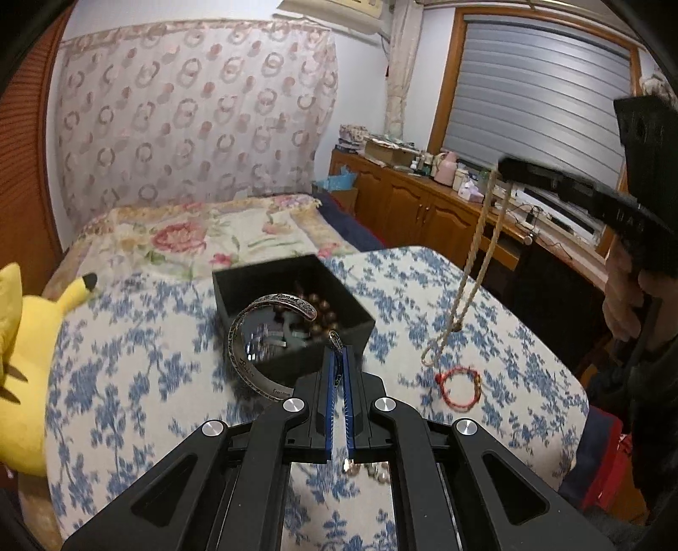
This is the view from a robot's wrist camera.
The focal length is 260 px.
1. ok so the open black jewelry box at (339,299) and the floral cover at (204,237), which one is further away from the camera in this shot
The floral cover
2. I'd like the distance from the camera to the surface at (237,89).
1400 mm
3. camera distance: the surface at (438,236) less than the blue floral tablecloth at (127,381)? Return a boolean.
False
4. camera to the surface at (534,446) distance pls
197 mm
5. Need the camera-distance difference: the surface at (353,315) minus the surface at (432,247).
-1243 mm
